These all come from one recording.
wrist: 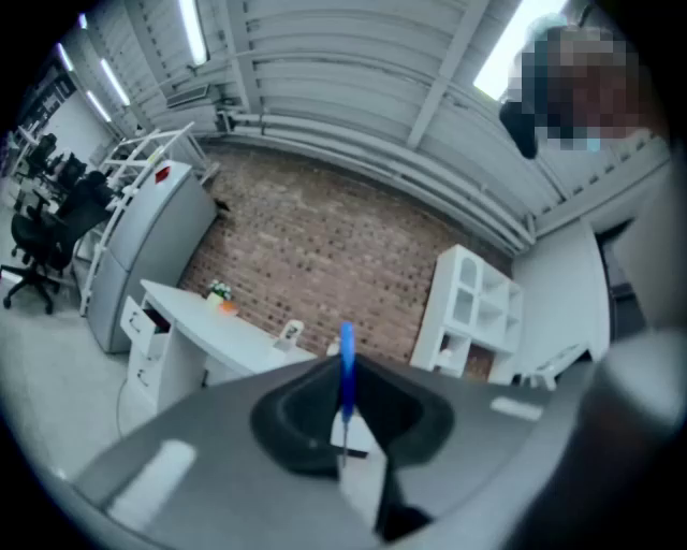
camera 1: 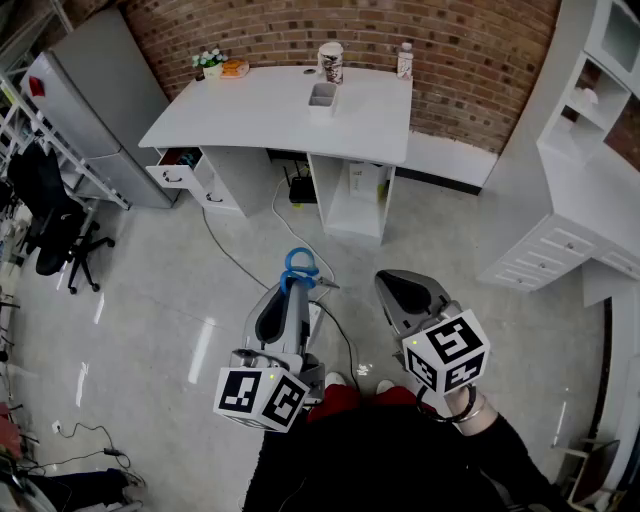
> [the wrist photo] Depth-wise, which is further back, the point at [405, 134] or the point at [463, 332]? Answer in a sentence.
That would be the point at [405, 134].
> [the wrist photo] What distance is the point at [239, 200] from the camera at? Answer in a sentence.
The point at [239, 200] sits about 1.37m away.
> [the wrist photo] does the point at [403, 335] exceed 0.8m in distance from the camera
yes
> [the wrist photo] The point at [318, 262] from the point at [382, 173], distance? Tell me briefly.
Looks like 1.12m.
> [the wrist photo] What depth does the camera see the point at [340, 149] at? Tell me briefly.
Estimated at 1.36m.
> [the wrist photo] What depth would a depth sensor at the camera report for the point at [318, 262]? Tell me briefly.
1.30m from the camera.
